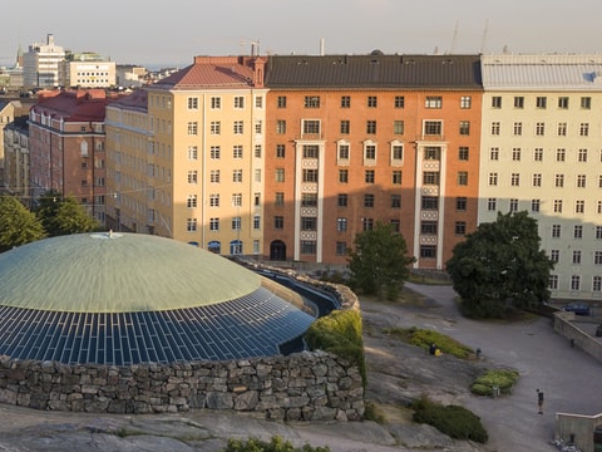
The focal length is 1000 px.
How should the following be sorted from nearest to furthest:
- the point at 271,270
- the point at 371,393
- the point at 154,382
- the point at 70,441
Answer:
the point at 70,441 < the point at 154,382 < the point at 371,393 < the point at 271,270

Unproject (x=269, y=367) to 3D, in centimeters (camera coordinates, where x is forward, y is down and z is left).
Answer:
(5201, 734, 172)

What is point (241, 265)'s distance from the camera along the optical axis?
73.8 m

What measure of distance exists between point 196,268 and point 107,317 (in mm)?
8678

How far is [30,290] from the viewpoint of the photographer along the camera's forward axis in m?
56.5

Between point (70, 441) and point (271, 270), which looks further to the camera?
point (271, 270)

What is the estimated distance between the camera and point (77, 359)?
50925 millimetres

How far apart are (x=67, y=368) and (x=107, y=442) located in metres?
7.89

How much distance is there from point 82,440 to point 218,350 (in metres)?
12.6

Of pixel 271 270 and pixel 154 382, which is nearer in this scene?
pixel 154 382

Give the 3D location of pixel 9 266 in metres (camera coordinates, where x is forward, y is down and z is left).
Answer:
(60.22, 2.59, 18.11)

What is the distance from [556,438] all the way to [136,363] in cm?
2441

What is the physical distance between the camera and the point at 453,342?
75370 millimetres

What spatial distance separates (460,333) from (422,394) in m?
20.3

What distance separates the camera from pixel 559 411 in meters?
63.4

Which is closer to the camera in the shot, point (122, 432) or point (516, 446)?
point (122, 432)

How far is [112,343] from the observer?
5234cm

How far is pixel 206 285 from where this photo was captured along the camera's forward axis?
59.8 m

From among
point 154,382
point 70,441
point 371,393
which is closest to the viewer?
point 70,441

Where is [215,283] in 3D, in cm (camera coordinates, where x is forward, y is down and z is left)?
(6085, 353, 527)

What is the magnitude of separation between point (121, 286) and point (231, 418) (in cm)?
1140

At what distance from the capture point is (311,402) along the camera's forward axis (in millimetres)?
52760

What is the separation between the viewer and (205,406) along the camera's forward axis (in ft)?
165
